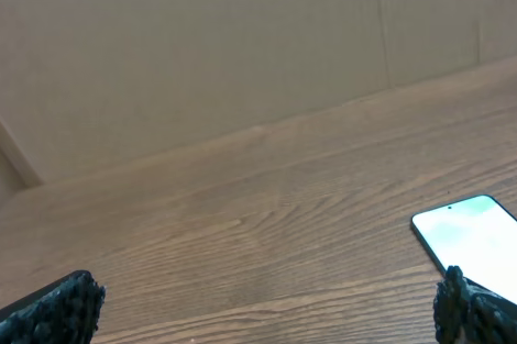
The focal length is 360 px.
The approach depth from the fingertips to the phone is about 159 millimeters.
The phone is positioned to the gripper's right.
